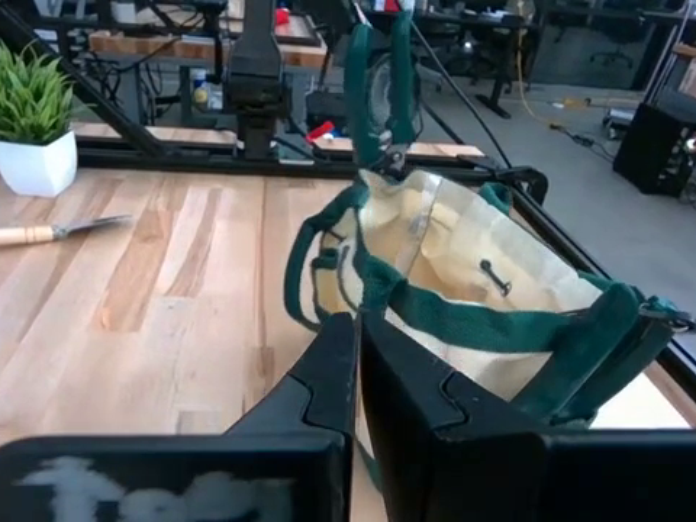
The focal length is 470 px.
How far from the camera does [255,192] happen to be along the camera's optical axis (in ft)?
2.020

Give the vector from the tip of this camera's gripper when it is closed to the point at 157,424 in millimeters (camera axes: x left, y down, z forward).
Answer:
(132, 91, 198)

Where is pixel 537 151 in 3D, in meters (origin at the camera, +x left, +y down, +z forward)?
(-1.457, -0.849, 3.720)

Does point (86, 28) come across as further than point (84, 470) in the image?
Yes

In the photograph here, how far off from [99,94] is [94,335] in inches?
14.16

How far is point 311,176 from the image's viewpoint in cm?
67.1

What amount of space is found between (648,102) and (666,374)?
3.624 metres

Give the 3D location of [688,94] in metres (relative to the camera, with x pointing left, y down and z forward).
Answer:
(-2.287, -1.120, 3.277)

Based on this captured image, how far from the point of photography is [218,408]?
32.4 centimetres

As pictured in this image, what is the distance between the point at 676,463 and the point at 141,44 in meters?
1.716

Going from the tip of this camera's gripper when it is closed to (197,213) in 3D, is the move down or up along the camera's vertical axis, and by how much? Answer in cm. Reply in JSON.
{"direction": "up", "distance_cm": 7.4}

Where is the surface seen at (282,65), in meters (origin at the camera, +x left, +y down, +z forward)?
(0.085, -0.250, 0.598)

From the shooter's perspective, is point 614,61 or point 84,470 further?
point 614,61

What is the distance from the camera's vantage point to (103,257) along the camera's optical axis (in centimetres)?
45.3

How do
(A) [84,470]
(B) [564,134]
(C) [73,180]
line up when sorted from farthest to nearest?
(B) [564,134]
(C) [73,180]
(A) [84,470]

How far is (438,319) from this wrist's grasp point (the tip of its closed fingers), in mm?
91

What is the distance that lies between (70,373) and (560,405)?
0.319 m

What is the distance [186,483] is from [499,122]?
15.178ft

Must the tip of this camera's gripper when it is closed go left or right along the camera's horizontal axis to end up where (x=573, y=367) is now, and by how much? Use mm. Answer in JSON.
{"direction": "right", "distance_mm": 89}

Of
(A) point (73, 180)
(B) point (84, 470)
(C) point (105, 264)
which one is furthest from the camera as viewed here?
(A) point (73, 180)

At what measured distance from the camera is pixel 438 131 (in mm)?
3725

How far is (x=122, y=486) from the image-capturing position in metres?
0.033

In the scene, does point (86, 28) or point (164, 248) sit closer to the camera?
point (164, 248)

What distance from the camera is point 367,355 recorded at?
0.092 meters

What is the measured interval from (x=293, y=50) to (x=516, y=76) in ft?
13.090

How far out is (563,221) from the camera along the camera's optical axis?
8.951ft

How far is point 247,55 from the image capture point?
1.925 ft
